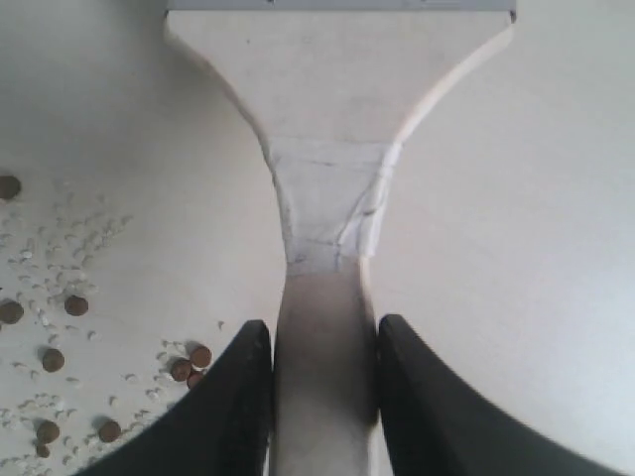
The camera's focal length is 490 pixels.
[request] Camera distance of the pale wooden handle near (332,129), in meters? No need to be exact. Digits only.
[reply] 0.10
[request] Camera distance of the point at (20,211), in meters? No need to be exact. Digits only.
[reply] 0.17
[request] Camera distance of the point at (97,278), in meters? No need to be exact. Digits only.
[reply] 0.18
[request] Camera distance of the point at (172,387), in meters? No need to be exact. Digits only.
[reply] 0.19
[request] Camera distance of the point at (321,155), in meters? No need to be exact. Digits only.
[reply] 0.10
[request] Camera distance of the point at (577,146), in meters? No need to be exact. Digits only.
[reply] 0.17
